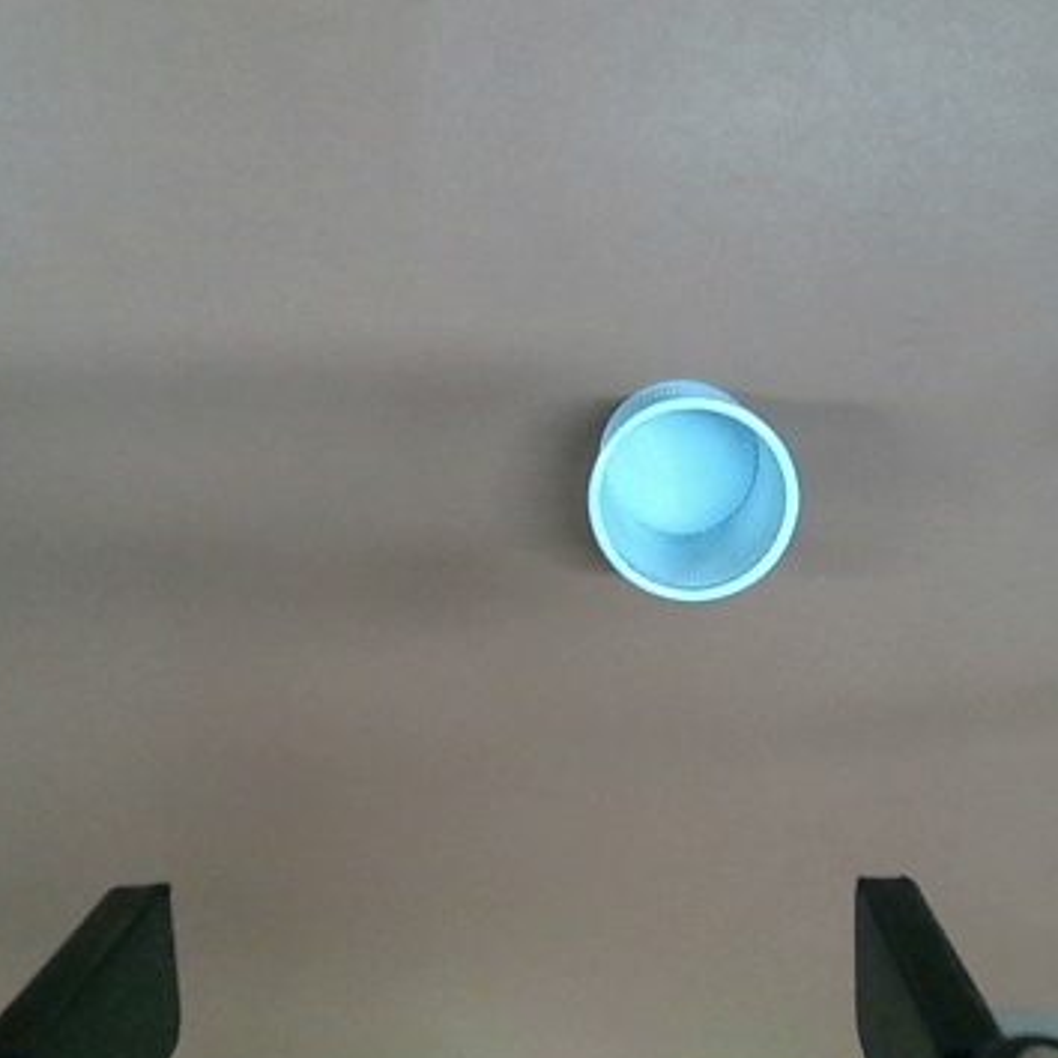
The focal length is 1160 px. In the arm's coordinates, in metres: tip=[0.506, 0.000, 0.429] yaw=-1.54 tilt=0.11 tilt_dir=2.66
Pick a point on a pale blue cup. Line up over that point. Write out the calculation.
Pale blue cup: at (694, 482)
Spot straight below the gripper: (606, 439)
Error right in the picture: about 0.042 m
Error up in the picture: about -0.033 m
Picture right, in the arm's axes = (cos(yaw), sin(yaw)) = (cos(-1.54), sin(-1.54)) = (0.031, -1.000)
Picture up, in the arm's axes = (-sin(yaw), cos(yaw)) = (1.000, 0.031)
Move = error right * picture right + error up * picture up = 0.042 * (0.031, -1.000) + (-0.033) * (1.000, 0.031) = (-0.032, -0.043) m
New position = tip + move = (0.506, 0.000) + (-0.032, -0.043) = (0.474, -0.043) m
Distance to move = sqrt((-0.032)^2 + (-0.043)^2) = 0.054 m
Lined up already (within 0.02 m)? 0.054 >= 0.02, so no
